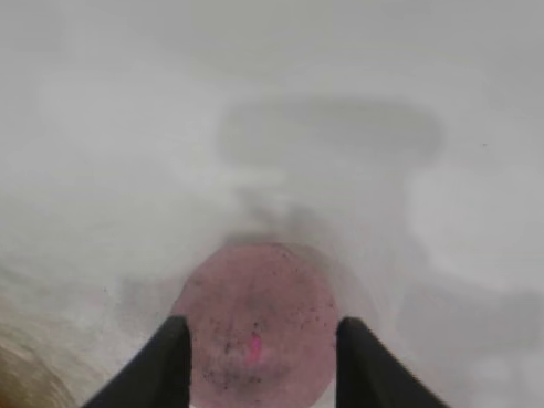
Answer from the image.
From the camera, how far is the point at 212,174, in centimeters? 23.0 centimeters
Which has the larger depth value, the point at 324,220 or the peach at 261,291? the point at 324,220
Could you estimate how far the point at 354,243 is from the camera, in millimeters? 223 millimeters
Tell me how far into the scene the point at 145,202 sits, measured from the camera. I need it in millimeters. 233 millimeters
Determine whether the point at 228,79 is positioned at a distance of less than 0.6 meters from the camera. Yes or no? yes
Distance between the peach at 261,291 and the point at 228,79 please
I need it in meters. 0.092 meters
